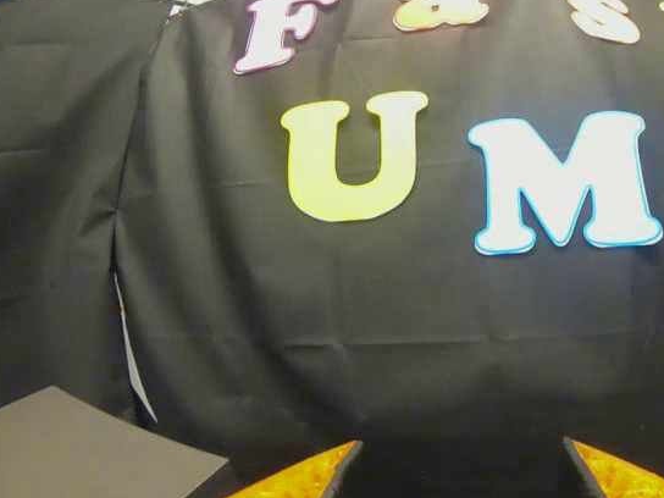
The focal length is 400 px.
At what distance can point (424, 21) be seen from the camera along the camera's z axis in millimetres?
832

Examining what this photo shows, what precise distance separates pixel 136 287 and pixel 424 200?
0.74 m

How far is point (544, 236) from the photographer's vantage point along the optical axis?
66.3 centimetres

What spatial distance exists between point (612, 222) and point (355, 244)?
0.51 metres

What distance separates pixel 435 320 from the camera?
73.2 cm

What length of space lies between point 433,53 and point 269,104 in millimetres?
410

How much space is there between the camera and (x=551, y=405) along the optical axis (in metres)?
0.63

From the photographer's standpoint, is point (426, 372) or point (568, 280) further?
point (426, 372)

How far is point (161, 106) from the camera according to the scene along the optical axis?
0.98 m

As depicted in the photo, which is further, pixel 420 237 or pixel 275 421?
pixel 275 421

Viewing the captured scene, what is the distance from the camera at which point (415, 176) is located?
78.7 centimetres

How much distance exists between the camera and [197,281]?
927 millimetres

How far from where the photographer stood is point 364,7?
89.6 centimetres

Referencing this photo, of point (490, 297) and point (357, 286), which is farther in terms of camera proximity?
point (357, 286)

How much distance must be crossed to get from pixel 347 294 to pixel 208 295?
350mm

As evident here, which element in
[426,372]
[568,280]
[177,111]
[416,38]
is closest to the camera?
[568,280]

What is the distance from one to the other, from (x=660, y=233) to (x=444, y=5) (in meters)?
0.82

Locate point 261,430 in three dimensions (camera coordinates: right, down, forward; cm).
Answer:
(-20.2, 48.1, 87.4)

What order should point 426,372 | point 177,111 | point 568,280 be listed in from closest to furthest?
point 568,280 < point 426,372 < point 177,111

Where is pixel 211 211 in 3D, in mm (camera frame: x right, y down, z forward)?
(-294, -105, 932)

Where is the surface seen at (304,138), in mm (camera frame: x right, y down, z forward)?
(-77, -286, 889)

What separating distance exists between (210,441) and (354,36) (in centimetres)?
122.0

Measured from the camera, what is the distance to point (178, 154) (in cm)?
95.9
